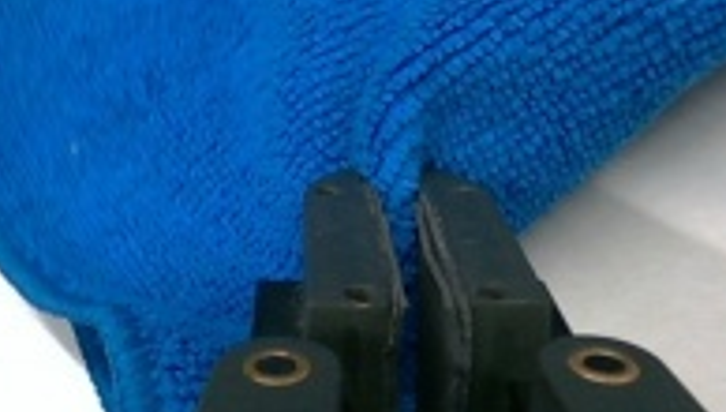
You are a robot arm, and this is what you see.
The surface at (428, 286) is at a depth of eight centimetres.
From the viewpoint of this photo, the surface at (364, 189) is ten centimetres away.
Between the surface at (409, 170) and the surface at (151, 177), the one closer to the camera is the surface at (409, 170).
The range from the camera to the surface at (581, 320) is twelve centimetres.
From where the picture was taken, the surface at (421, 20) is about ten centimetres away.
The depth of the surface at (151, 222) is twelve centimetres.
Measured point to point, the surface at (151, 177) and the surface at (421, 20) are five centimetres apart.
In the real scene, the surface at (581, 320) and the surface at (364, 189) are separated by four centimetres, point to point.
